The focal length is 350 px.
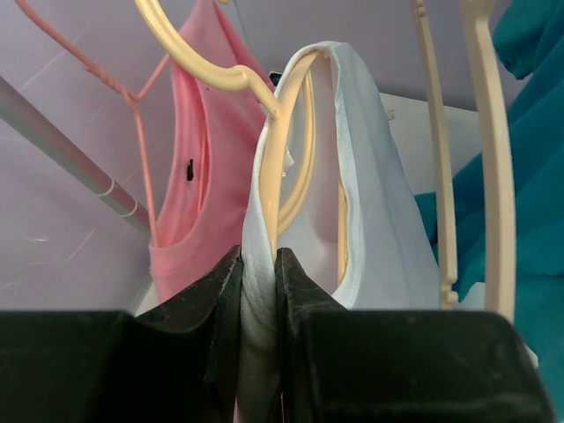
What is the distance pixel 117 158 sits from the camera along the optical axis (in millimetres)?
492

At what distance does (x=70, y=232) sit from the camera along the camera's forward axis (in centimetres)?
45.7

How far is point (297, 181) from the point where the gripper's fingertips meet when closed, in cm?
4.9

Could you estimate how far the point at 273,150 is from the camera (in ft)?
0.455

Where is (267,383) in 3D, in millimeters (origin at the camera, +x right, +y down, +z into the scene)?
(-2, 52, 107)

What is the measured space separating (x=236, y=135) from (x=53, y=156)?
0.651 feet

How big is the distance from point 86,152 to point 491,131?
0.446 metres

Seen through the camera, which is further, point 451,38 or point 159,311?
point 451,38

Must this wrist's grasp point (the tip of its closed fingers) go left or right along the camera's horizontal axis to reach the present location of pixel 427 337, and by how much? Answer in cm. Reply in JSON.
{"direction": "right", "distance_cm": 2.0}

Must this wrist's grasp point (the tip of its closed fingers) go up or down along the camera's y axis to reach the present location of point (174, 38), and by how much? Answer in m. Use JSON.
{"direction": "up", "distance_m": 0.074}

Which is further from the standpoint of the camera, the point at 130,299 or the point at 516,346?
the point at 130,299

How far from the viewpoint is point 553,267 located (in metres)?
0.246

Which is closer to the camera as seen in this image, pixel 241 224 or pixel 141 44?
pixel 241 224

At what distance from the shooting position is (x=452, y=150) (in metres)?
0.585

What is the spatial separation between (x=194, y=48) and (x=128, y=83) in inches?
7.71

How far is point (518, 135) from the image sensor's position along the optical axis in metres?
0.325

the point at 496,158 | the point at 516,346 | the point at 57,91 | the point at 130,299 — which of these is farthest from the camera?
the point at 130,299

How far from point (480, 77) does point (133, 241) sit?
0.536 meters

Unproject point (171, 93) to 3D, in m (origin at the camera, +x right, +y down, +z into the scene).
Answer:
(-0.164, -0.190, 0.542)

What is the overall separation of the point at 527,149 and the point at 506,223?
20.6 centimetres

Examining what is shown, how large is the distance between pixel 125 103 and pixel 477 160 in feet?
1.523

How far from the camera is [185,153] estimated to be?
297 mm

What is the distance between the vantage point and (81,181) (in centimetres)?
29.2

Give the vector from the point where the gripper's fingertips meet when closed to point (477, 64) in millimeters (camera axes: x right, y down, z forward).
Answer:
(117, -100, 40)

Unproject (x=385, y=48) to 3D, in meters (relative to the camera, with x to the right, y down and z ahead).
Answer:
(0.187, -0.281, 0.582)

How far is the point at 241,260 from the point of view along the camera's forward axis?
0.126 metres

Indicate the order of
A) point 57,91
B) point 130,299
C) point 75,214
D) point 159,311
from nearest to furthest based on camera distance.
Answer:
point 159,311 → point 57,91 → point 75,214 → point 130,299
